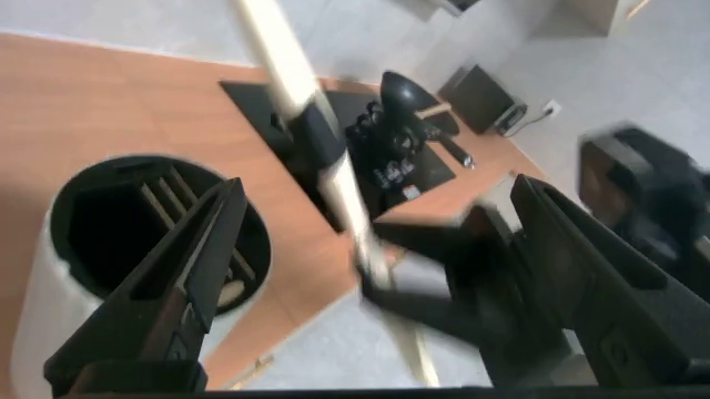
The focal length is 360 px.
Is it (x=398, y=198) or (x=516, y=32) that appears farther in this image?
(x=516, y=32)

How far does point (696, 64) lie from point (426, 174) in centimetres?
131.9

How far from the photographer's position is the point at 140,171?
0.877 ft

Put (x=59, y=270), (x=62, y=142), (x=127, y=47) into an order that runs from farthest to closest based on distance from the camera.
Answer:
(x=127, y=47)
(x=62, y=142)
(x=59, y=270)

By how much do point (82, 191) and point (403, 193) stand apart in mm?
775

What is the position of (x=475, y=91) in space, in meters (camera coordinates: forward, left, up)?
(1.723, -0.582, 0.543)

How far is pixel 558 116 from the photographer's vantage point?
5.873 ft

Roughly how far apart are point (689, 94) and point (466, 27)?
0.995 metres

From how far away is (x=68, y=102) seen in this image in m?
0.511

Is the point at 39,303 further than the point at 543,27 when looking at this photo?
No

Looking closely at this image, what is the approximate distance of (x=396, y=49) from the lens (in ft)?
3.833

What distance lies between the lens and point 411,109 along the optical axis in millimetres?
894

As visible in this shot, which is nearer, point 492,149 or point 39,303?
point 39,303

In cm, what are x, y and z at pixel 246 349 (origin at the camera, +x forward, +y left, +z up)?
(45.1, 13.5, -18.3)

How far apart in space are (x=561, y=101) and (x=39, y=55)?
1982mm

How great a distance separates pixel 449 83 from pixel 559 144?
2.236 ft

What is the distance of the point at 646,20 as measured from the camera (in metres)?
1.631

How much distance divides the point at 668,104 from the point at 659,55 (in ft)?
0.721

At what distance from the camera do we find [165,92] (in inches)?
26.47

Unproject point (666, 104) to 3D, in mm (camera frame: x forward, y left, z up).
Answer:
(1607, -1416, 453)

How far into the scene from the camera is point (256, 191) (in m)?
0.648

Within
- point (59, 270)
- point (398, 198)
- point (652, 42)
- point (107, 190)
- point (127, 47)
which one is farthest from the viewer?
point (652, 42)

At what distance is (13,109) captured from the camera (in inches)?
17.76
